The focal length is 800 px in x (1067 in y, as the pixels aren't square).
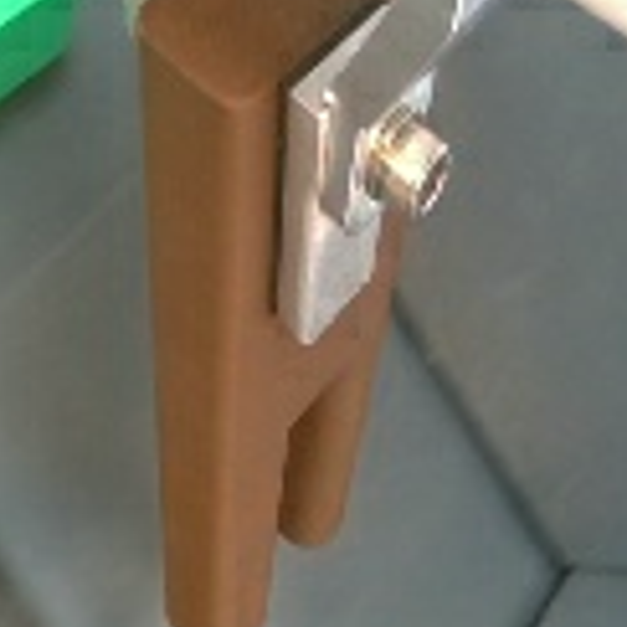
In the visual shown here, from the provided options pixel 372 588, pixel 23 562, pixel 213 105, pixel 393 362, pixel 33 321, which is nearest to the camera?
pixel 213 105

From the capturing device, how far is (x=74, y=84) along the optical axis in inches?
14.48

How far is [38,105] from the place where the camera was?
35.8 centimetres

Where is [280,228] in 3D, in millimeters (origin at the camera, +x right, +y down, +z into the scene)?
(-6, -11, 140)

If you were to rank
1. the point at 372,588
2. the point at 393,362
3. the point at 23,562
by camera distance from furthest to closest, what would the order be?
the point at 393,362 → the point at 372,588 → the point at 23,562

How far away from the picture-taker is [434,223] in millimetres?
398

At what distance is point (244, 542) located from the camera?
0.198 m

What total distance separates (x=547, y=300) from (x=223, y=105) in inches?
11.90

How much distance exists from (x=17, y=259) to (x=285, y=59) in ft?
0.818

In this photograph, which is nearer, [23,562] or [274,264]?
[274,264]

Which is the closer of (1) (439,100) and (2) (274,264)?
(2) (274,264)

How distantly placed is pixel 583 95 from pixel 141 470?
232mm

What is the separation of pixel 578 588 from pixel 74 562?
24.6 centimetres

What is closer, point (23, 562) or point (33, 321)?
point (23, 562)

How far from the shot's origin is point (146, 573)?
330 millimetres

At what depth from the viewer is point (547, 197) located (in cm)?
38.6

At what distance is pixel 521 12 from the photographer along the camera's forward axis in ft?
1.233

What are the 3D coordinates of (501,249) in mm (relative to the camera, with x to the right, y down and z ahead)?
(88, -22, 394)

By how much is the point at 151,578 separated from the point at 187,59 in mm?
243

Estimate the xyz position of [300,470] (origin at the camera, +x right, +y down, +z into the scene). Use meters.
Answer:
(-0.004, 0.034, 0.230)

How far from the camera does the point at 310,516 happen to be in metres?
0.243

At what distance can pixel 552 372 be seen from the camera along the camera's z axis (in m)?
0.398

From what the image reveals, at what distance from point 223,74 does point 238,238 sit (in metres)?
0.023
